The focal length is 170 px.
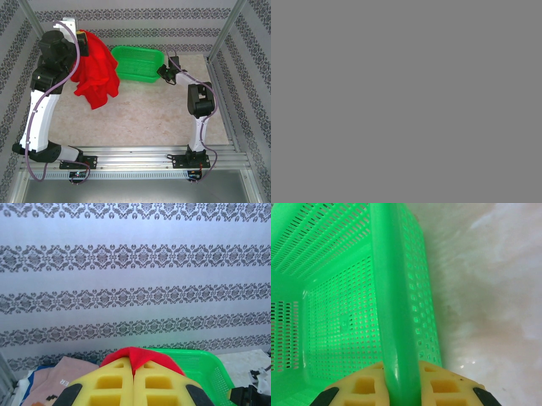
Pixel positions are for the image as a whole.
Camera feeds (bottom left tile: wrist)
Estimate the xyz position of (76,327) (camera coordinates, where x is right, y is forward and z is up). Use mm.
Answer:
(-198, 585, -78)

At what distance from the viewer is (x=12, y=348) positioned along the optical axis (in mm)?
583

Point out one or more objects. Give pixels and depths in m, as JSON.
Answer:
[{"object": "pink t-shirt", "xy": [48, 376], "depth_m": 0.524}]

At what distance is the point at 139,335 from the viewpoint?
650mm

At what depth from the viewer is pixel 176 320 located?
25.19 inches

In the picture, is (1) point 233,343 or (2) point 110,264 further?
(1) point 233,343

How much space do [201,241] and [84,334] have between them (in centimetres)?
49.6

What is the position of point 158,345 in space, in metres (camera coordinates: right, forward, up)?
(0.106, 0.695, -0.164)

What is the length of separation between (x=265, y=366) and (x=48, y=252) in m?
0.971

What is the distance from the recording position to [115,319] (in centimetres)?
59.3

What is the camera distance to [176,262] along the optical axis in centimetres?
51.6

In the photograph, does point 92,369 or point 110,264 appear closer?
point 110,264

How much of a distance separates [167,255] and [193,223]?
0.110m

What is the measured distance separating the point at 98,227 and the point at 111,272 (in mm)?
127

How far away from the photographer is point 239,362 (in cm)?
75.7

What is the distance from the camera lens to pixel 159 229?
0.455m

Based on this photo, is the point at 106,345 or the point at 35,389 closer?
the point at 35,389

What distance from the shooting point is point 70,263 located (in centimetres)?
46.4
